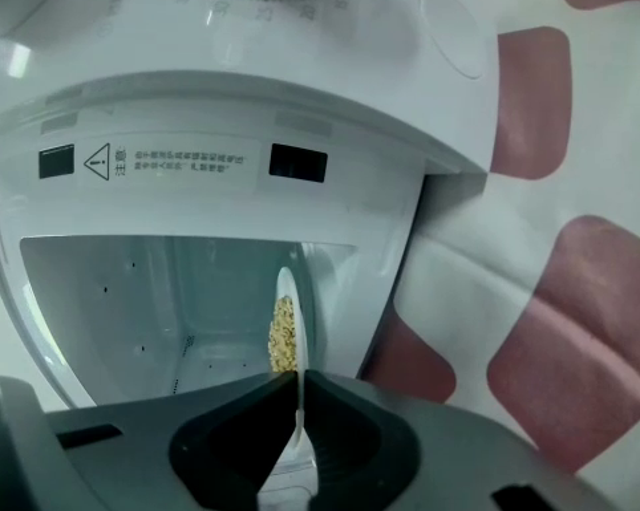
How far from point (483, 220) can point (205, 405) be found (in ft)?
0.433

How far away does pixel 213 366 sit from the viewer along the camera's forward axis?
12.35 inches

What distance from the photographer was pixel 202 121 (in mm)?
60

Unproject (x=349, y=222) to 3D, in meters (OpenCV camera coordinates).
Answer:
(0.014, -0.016, 0.096)

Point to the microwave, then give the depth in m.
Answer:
(186, 163), 0.064 m

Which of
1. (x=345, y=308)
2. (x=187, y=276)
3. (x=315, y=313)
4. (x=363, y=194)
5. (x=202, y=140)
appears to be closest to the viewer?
(x=202, y=140)

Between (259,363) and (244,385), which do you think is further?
(259,363)

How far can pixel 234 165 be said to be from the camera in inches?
2.80

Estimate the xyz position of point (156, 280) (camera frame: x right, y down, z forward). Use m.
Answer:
(-0.271, 0.037, 0.271)

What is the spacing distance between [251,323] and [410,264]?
1.137ft

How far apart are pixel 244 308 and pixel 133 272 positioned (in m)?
0.203

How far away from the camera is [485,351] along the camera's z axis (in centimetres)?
6.7

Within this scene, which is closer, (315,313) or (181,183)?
(181,183)

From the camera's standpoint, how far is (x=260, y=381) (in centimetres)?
7.9

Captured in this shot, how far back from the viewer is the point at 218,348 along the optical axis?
0.350m

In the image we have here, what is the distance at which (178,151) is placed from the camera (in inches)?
2.43

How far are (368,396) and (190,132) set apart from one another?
0.410ft

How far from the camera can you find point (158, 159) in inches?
2.36
